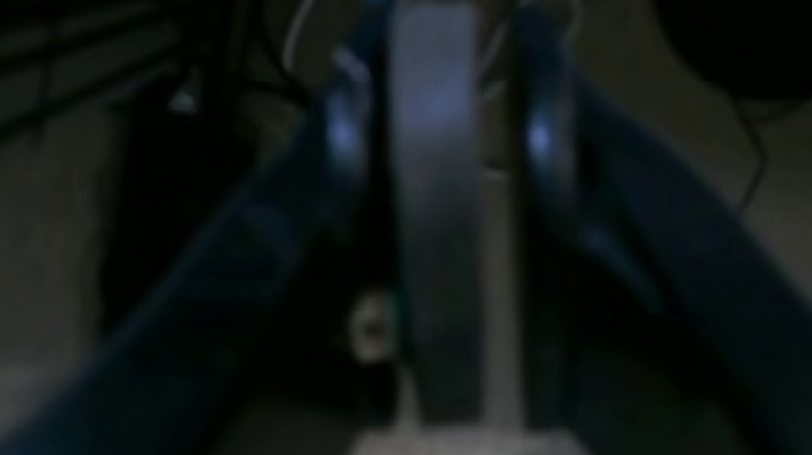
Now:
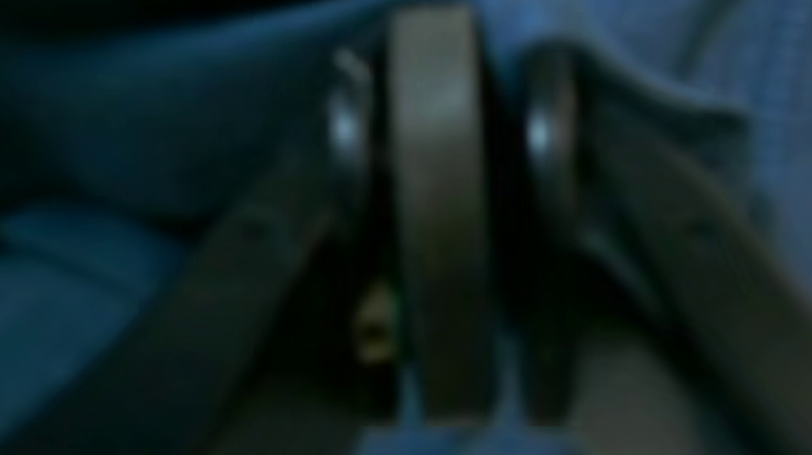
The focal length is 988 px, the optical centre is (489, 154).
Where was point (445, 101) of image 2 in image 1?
moved
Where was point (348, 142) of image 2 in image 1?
on the gripper
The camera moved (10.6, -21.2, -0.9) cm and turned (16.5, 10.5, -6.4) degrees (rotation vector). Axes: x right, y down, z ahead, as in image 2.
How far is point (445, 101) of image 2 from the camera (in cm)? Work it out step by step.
Match in image 1: it moved, so can't triangulate
Estimated depth ≈ 9.4 cm
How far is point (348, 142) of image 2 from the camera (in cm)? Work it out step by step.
Match in image 1: it moves with the camera, so can't triangulate
Estimated depth ≈ 9.3 cm
